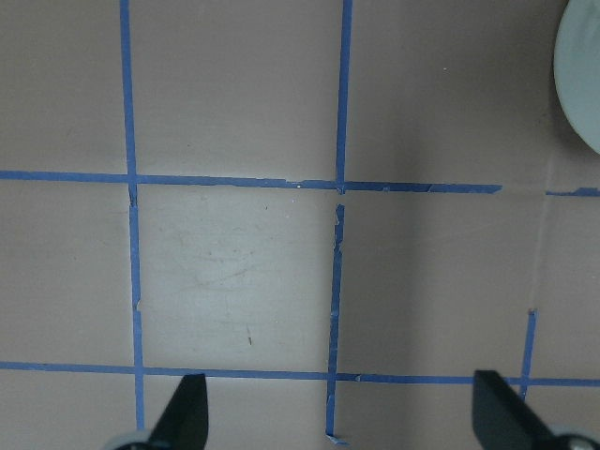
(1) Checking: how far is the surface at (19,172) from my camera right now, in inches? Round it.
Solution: Depth: 20 inches.
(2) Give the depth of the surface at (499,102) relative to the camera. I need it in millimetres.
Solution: The depth is 485 millimetres.
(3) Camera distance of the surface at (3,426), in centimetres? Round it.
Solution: About 57 centimetres.
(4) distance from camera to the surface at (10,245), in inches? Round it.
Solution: 21 inches from the camera.
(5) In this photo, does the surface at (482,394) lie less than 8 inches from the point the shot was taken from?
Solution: Yes
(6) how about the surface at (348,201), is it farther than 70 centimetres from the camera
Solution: No
